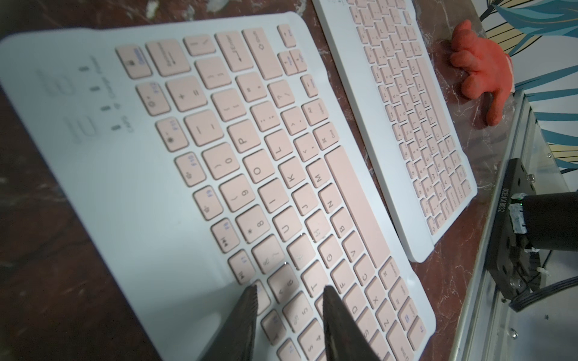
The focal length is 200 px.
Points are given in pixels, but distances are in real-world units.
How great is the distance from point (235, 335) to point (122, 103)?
0.311 ft

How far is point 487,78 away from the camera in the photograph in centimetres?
28.8

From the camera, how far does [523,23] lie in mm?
371

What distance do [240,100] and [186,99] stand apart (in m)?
0.026

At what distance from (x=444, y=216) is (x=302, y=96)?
0.579 feet

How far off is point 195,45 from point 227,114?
0.036m

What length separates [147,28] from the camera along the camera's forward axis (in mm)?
94

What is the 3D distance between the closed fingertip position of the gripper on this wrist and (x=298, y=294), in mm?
18

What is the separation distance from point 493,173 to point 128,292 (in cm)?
40.2

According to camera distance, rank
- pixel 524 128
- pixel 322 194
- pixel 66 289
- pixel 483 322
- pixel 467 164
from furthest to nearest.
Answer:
1. pixel 524 128
2. pixel 467 164
3. pixel 483 322
4. pixel 322 194
5. pixel 66 289

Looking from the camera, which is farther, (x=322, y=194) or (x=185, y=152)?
(x=322, y=194)

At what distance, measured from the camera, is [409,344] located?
146 millimetres

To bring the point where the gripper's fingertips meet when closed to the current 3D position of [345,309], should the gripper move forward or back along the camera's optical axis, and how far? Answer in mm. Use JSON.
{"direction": "back", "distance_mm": 18}

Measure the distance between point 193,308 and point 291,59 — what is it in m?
0.139

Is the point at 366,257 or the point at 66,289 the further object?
the point at 366,257

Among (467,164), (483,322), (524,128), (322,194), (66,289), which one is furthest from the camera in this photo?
(524,128)

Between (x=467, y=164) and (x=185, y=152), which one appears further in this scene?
(x=467, y=164)

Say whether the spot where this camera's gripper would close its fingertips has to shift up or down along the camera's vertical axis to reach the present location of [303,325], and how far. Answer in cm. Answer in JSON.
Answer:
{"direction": "down", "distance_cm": 2.3}

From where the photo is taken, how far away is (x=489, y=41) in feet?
1.001

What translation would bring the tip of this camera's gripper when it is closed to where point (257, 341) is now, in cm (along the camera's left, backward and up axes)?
(1.5, -0.1, -2.2)

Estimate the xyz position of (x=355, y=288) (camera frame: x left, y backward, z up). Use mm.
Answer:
(-43, -129, -65)

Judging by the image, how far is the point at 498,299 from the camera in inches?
8.77

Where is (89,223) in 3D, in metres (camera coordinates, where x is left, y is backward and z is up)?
(0.073, -0.074, -0.015)

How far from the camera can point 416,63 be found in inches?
8.27

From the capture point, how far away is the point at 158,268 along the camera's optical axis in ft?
0.270

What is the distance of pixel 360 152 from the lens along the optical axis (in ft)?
0.494

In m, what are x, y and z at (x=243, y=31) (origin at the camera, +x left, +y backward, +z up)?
(0.026, -0.118, 0.081)
